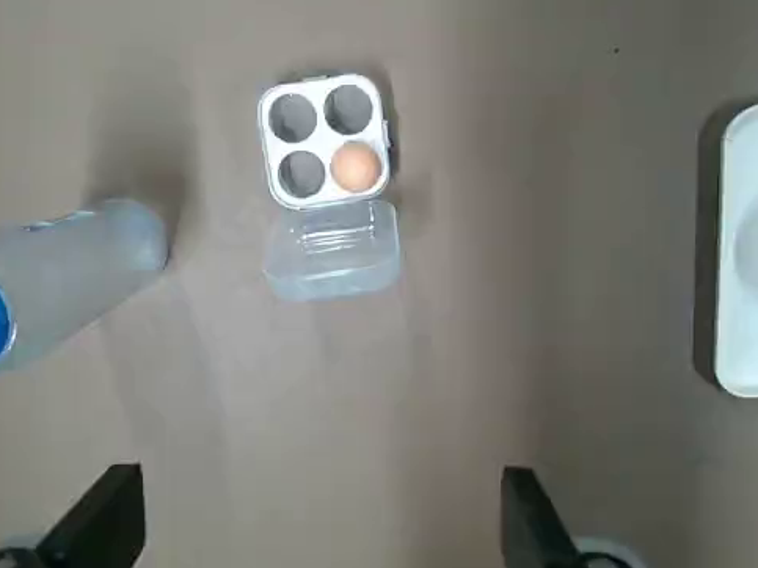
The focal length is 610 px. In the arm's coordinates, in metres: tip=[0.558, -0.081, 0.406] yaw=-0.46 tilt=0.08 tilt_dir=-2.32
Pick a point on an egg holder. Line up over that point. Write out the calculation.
Egg holder: at (333, 247)
Where the gripper would land: (363, 268)
Gap right in the image ≈ -0.029 m
Gap up in the image ≈ 0.001 m
Image right, in the arm's axes = (cos(yaw), sin(yaw)) = (cos(-0.46), sin(-0.46)) = (0.896, -0.444)
Image up, in the arm's axes = (-sin(yaw), cos(yaw)) = (0.444, 0.896)
Move = gap right * image right + gap up * image up = -0.029 * (0.896, -0.444) + 0.001 * (0.444, 0.896) = (-0.026, 0.014) m
Target = tip + move = (0.558, -0.081) + (-0.026, 0.014) = (0.532, -0.067) m
Length of the move = sqrt((-0.026)^2 + 0.014^2) = 0.030 m
Lined up to begin with (within 0.02 m)? 0.030 >= 0.02, so no
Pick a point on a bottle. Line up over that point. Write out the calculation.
Bottle: at (2, 294)
Where the gripper would land: (363, 268)
Gap right in the image ≈ -0.200 m
Gap up in the image ≈ 0.005 m (measured parallel to the ground, though from here the point appears below the landing spot)
Image right, in the arm's axes = (cos(yaw), sin(yaw)) = (cos(-0.46), sin(-0.46)) = (0.896, -0.444)
Image up, in the arm's axes = (-sin(yaw), cos(yaw)) = (0.444, 0.896)
Move = gap right * image right + gap up * image up = -0.200 * (0.896, -0.444) + 0.005 * (0.444, 0.896) = (-0.177, 0.093) m
Target = tip + move = (0.558, -0.081) + (-0.177, 0.093) = (0.381, 0.012) m
Length of the move = sqrt((-0.177)^2 + 0.093^2) = 0.200 m
Lined up to begin with (within 0.02 m)? 0.200 >= 0.02, so no
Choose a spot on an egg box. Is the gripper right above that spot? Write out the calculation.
Egg box: at (313, 116)
Where the gripper would land: (363, 268)
Gap right in the image ≈ -0.045 m
Gap up in the image ≈ 0.112 m
Image right, in the arm's axes = (cos(yaw), sin(yaw)) = (cos(-0.46), sin(-0.46)) = (0.896, -0.444)
Image up, in the arm's axes = (-sin(yaw), cos(yaw)) = (0.444, 0.896)
Move = gap right * image right + gap up * image up = -0.045 * (0.896, -0.444) + 0.112 * (0.444, 0.896) = (0.009, 0.120) m
Target = tip + move = (0.558, -0.081) + (0.009, 0.120) = (0.567, 0.039) m
Length of the move = sqrt(0.009^2 + 0.120^2) = 0.120 m
Lined up (within 0.02 m)? 0.120 >= 0.02, so no
